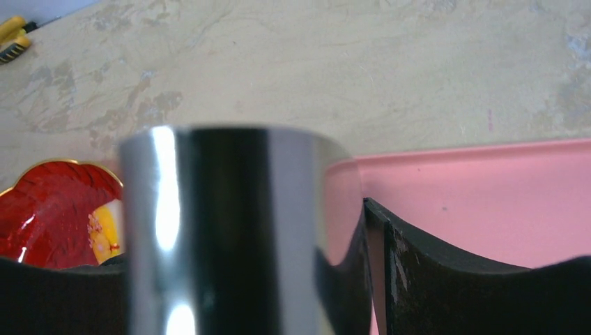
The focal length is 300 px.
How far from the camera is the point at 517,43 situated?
0.242 m

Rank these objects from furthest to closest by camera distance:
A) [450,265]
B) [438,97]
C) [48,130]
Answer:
[48,130] → [438,97] → [450,265]

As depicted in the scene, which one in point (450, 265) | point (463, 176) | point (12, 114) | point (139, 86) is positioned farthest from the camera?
point (12, 114)

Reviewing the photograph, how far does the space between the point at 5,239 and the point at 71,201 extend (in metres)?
0.079

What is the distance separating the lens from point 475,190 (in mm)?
223

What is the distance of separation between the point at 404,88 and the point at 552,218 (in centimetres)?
14.4

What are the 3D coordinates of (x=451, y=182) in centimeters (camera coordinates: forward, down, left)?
(22.9, 0.8, -11.4)

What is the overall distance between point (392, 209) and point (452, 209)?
1.70 inches

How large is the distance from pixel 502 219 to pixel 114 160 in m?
0.371

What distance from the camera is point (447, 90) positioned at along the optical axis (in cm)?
24.9

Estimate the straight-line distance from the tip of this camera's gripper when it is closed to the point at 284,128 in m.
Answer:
0.144

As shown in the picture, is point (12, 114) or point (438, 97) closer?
point (438, 97)

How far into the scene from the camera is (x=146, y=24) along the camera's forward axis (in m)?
0.366

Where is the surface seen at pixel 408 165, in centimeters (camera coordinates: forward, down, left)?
(24.0, -0.5, -8.5)

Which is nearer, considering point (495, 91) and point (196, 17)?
point (495, 91)

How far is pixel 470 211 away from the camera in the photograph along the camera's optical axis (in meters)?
0.221

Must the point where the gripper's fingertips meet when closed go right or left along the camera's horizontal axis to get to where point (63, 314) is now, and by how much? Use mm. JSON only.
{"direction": "left", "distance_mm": 34}

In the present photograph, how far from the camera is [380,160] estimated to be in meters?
0.246

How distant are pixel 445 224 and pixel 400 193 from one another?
0.128 ft

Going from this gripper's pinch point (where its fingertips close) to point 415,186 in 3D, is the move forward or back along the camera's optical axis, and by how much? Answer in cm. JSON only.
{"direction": "forward", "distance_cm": 8.5}

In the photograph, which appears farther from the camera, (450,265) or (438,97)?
(438,97)

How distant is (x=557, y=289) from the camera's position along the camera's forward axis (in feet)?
0.126

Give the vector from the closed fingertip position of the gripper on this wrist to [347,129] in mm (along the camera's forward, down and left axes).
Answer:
(115, -53, -42)

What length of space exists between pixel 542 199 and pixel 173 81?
1.166 ft

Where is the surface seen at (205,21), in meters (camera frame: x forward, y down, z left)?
(0.340, -0.171, 0.108)

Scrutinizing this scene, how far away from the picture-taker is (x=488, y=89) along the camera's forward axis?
23.9 cm

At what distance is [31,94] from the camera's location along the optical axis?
1.298ft
